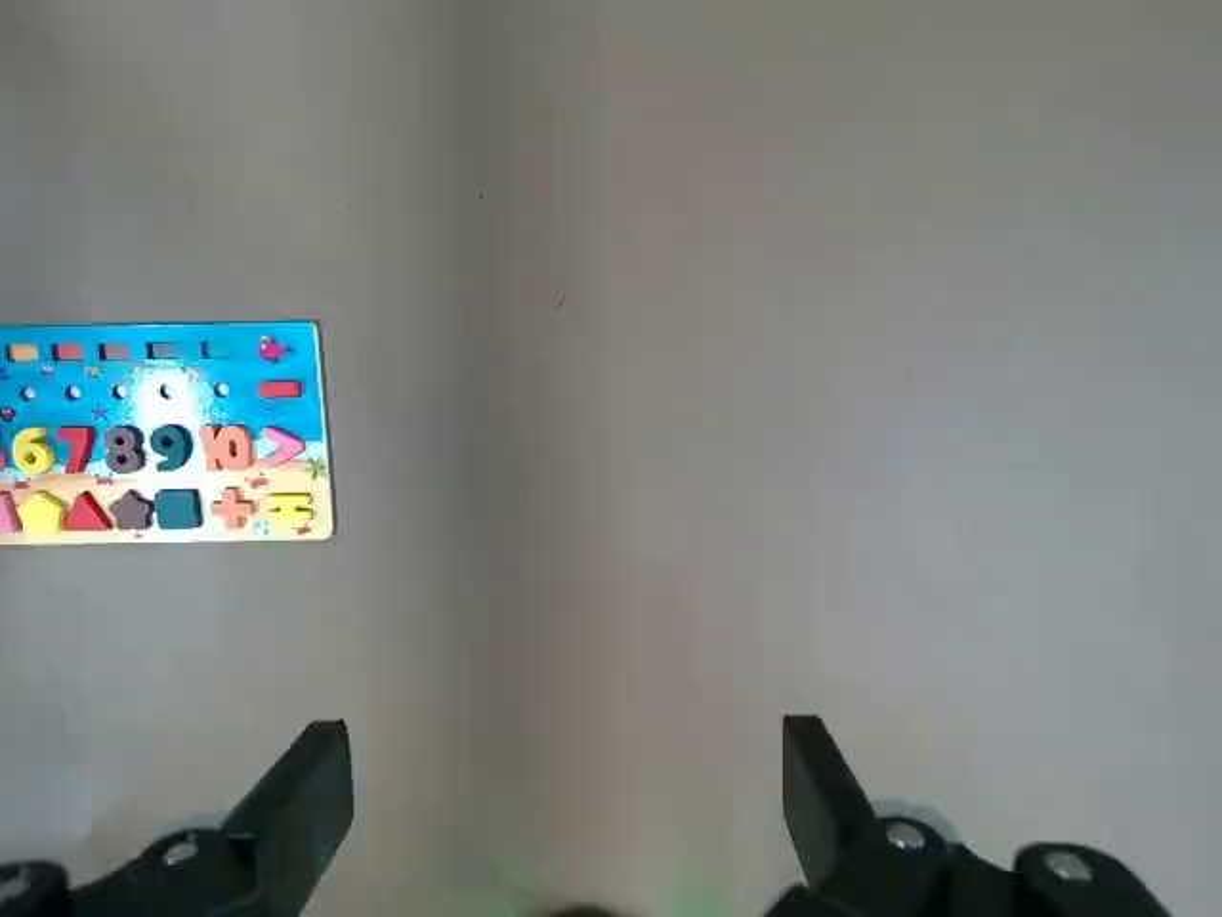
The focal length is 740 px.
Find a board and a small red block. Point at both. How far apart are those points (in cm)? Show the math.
Board: pixel (146, 434), depth ≈ 60.1 cm
Small red block: pixel (86, 516), depth ≈ 61.2 cm
Offset in the image plane ≈ 8.9 cm
Depth offset = 61.2 - 60.1 = 1.1 cm
Total distance = √(offset in the image plane² + depth offset²) = √(8.9² + 1.1²) = 9.0 cm
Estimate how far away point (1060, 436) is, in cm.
60.3
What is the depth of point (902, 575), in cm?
62.3
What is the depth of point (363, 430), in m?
0.604
